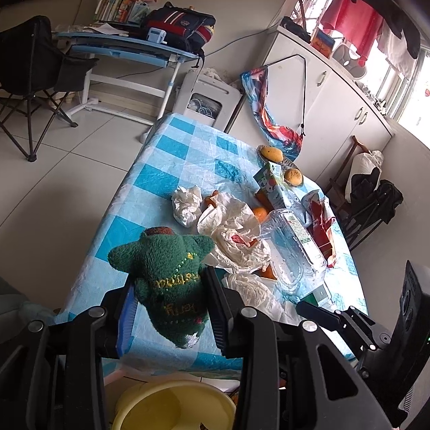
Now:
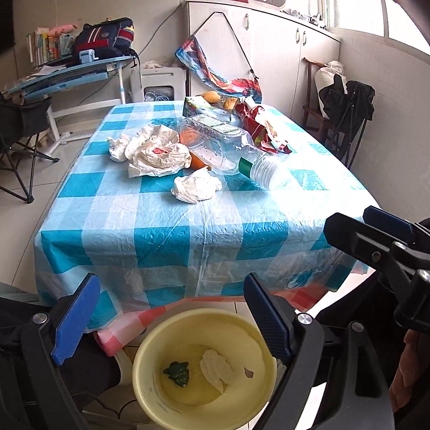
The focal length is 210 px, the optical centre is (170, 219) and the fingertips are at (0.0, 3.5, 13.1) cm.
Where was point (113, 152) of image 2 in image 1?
[181, 212]
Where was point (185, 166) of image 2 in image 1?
[262, 268]
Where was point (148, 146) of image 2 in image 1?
[229, 229]
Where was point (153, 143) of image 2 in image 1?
[235, 227]
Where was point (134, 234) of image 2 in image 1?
[196, 358]
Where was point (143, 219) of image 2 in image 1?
[208, 341]
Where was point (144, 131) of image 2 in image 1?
[222, 200]
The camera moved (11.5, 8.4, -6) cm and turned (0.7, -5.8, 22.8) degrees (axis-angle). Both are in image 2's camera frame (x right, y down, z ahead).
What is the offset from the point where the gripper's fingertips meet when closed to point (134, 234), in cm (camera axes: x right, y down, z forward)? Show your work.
In image 1: (196, 358)
Lens distortion: too large to triangulate
Depth by eye ≈ 20.1 cm
Right of the camera = (x − centre x) × depth / focal length = (134 − 170) × 20.1 / 210 = -3.4 cm
Down from the camera = (y − centre y) × depth / focal length = (234 − 219) × 20.1 / 210 = 1.4 cm
From the fingertips = (right, down, depth) − fingertips = (-3.4, 1.4, 20.1) − (0.0, 3.5, 13.1) = (-3.4, -2.1, 7.0) cm
Between the fingers? no
